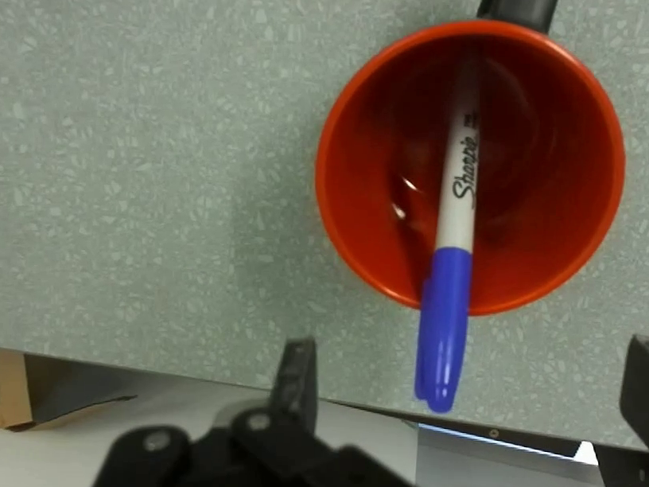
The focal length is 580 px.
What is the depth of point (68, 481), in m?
0.57
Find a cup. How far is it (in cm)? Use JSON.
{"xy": [552, 144], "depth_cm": 20.6}
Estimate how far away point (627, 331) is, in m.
0.28
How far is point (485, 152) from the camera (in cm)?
23.1
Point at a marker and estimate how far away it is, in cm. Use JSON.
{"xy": [445, 287], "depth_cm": 18.0}
